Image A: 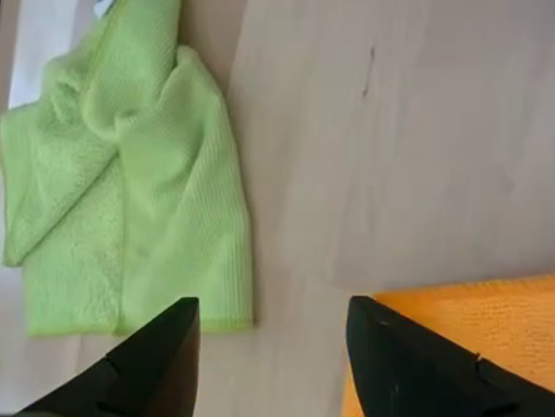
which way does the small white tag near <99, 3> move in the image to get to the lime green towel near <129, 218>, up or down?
Down.
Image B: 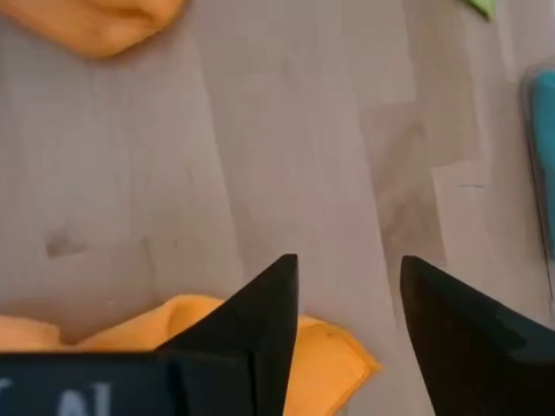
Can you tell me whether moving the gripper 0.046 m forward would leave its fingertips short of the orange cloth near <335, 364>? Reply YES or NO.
YES.
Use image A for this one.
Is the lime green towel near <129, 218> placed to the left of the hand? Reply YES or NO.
YES.
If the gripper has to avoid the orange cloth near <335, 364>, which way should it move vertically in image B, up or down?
Up.
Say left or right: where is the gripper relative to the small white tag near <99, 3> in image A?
Right.
